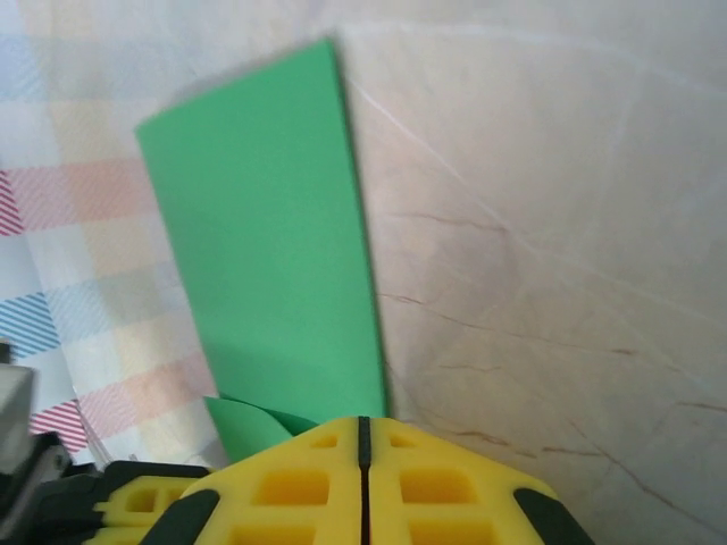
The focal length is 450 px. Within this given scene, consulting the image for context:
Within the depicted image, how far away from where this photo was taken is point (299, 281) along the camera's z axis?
11.2cm

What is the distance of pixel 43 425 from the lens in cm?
65.3

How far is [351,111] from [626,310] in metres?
0.06

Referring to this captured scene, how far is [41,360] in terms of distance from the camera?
0.64 meters

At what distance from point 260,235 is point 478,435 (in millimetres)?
72

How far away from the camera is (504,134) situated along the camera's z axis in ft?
0.21

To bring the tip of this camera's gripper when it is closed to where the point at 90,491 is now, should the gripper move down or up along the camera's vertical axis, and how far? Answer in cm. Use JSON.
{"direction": "down", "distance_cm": 4.3}

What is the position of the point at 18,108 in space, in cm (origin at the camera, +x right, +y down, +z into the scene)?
(-27.6, -13.5, 36.0)

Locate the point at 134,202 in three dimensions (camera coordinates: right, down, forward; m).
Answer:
(-0.101, -0.032, 0.200)

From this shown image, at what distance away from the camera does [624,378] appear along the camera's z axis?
0.06m

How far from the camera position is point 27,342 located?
0.63m

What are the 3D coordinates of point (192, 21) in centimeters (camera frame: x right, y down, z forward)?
(-4.5, -6.9, 12.0)

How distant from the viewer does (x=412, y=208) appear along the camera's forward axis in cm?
8.0

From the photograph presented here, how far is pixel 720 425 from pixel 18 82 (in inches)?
17.25

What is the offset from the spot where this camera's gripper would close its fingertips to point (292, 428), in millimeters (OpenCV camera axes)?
(-22, 12, 44)

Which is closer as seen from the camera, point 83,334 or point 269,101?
point 269,101

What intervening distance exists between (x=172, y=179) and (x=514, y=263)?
4.58 inches

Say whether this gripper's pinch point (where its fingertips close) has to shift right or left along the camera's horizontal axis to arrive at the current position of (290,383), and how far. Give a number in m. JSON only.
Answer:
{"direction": "left", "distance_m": 0.021}

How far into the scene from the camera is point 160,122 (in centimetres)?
13.8

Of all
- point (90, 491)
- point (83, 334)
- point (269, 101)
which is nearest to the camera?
point (269, 101)

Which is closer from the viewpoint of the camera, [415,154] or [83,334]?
[415,154]

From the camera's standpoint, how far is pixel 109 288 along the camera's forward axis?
0.29 meters

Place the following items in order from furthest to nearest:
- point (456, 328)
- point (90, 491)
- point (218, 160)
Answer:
point (90, 491) > point (218, 160) > point (456, 328)

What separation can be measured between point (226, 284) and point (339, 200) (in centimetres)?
6.2

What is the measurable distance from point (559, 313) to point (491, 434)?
0.094 ft

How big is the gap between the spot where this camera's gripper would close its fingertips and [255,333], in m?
0.06

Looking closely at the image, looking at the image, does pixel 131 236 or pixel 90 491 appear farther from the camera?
pixel 131 236
